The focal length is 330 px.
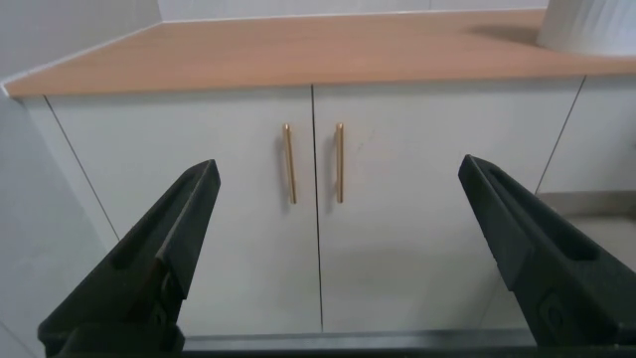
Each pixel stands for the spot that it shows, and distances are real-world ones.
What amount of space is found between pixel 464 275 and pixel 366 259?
249mm

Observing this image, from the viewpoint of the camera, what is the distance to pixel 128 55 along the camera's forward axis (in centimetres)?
58.9

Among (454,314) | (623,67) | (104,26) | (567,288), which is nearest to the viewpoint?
(567,288)

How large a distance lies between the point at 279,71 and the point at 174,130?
0.189m

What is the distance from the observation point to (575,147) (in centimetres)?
55.7

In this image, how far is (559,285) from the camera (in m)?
0.075

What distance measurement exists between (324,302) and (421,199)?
0.373 m

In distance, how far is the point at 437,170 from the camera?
570 mm

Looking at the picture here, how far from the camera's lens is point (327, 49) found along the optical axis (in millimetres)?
582

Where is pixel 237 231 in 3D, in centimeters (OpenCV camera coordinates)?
(-15.8, 9.0, 63.9)

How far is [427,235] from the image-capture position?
66.7 centimetres

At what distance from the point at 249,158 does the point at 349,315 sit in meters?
0.530

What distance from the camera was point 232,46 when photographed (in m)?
0.629

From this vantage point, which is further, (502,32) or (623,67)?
(502,32)

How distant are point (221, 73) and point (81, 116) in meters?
0.223

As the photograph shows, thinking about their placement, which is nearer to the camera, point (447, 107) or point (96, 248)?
point (447, 107)

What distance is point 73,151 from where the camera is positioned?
515 millimetres

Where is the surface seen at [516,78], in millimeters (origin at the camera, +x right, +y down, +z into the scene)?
(293, -158, 470)

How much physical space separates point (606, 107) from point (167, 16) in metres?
1.065

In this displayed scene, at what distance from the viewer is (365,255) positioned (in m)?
0.698

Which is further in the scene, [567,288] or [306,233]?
[306,233]

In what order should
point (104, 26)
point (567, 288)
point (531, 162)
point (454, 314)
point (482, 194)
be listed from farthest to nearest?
point (454, 314) > point (104, 26) > point (531, 162) > point (482, 194) > point (567, 288)

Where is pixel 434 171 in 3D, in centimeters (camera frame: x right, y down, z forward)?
(20.8, -2.5, 57.1)
